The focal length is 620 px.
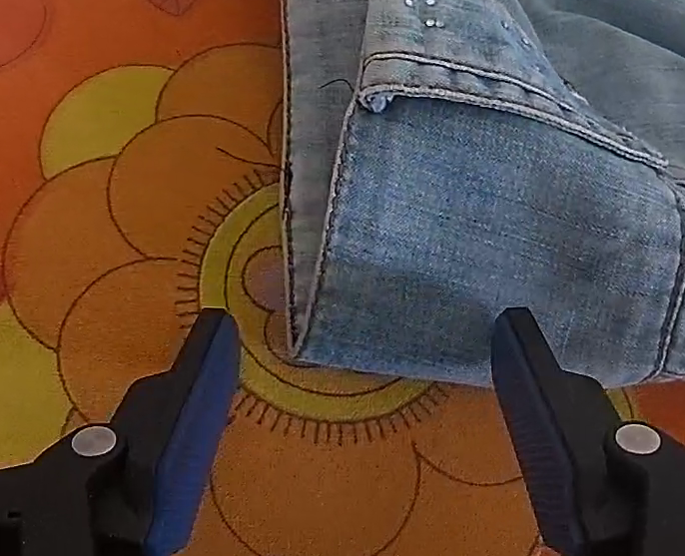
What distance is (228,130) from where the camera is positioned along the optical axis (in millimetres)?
157

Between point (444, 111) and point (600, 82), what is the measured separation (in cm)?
8.4

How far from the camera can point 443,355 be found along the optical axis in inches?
4.81

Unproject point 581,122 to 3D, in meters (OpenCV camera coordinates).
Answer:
(0.047, -0.030, 0.112)

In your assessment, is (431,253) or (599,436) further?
(431,253)

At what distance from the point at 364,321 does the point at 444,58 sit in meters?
0.05

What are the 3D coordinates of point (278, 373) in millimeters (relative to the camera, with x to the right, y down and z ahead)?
(-14, 21, 133)

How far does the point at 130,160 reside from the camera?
0.482ft

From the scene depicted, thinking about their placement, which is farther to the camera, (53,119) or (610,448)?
(53,119)

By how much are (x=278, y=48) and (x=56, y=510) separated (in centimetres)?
14.4

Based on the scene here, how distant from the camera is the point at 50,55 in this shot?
0.507ft

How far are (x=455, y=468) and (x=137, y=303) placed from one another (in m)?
0.08

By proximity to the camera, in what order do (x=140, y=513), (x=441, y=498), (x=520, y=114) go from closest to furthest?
(x=140, y=513) → (x=520, y=114) → (x=441, y=498)

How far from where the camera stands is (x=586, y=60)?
0.537 feet

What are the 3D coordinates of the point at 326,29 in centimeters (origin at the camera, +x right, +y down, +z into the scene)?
(-0.4, -5.3, 12.4)

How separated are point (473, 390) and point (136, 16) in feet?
0.47

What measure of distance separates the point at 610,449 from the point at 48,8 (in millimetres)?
185

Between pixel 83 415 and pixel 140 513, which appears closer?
pixel 140 513

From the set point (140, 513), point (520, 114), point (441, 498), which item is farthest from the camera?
point (441, 498)

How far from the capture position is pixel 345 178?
0.351ft

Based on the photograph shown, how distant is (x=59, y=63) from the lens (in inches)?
6.06

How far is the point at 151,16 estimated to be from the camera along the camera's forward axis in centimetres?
16.7

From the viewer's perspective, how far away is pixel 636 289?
0.386 ft
